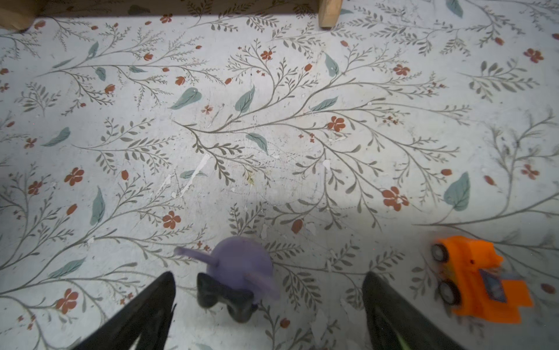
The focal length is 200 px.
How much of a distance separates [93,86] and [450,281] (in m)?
0.357

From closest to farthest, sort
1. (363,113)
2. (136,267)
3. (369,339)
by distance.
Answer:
(369,339), (136,267), (363,113)

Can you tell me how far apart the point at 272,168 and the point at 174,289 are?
0.107 m

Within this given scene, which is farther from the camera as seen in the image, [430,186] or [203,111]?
[203,111]

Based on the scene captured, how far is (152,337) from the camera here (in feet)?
0.237

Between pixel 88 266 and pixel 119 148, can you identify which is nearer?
pixel 88 266

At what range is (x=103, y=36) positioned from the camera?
0.241 m

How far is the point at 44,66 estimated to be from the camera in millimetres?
230

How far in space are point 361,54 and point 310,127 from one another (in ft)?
0.328

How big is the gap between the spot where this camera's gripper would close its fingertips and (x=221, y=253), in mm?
28

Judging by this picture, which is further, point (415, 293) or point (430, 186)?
point (430, 186)

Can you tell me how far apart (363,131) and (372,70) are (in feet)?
0.229

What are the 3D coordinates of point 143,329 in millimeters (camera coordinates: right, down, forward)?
(-42, 50, 66)

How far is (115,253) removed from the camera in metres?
0.155

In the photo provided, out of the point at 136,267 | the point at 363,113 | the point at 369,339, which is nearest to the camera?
the point at 369,339

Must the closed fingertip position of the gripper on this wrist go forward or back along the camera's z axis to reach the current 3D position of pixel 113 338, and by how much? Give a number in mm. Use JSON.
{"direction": "back", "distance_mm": 38}

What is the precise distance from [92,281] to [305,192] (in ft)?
0.574

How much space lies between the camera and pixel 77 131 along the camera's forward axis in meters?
0.196

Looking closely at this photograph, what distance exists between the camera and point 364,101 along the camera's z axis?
7.35 inches

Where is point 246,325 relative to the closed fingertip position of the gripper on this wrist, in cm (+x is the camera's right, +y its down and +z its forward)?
(-1.5, 4.9, 3.9)

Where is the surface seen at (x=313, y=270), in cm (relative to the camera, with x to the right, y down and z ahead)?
(3.2, 6.8, 14.2)

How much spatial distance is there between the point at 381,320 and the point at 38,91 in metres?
0.363

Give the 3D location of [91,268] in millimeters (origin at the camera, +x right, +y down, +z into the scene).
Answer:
(-137, 72, 152)

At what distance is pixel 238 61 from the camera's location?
214mm

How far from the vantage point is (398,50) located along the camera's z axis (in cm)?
20.5

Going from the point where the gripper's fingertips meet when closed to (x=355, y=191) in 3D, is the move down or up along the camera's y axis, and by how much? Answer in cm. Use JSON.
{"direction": "up", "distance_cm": 3.4}

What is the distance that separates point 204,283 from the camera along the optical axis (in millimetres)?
96
